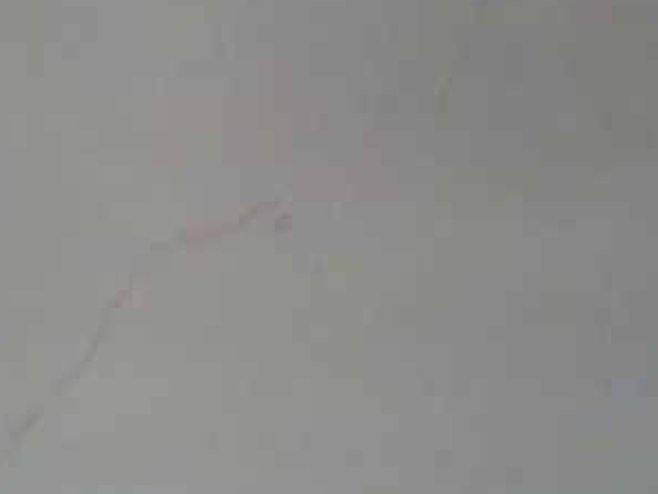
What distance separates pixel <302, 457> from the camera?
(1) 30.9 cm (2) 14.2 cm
(1) 30.9 cm
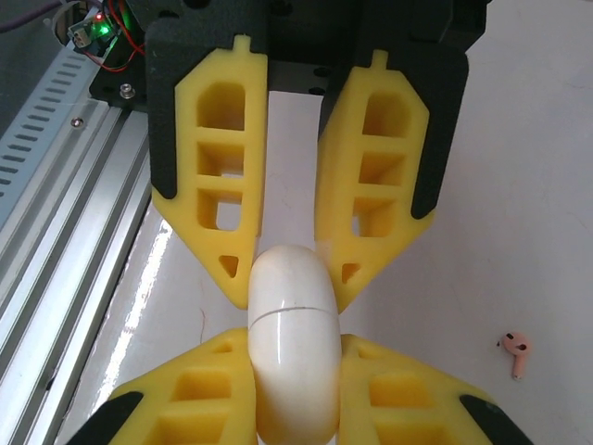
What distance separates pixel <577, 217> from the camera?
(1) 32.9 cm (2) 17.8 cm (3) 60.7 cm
(1) 32.9 cm
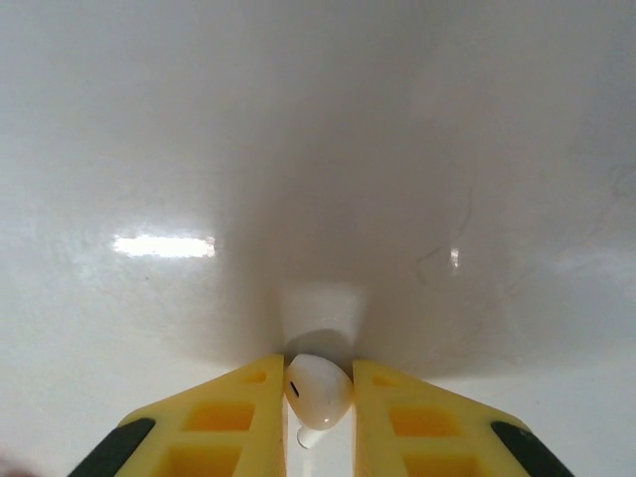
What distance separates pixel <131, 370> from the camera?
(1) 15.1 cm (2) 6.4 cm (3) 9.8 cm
(3) 9.8 cm
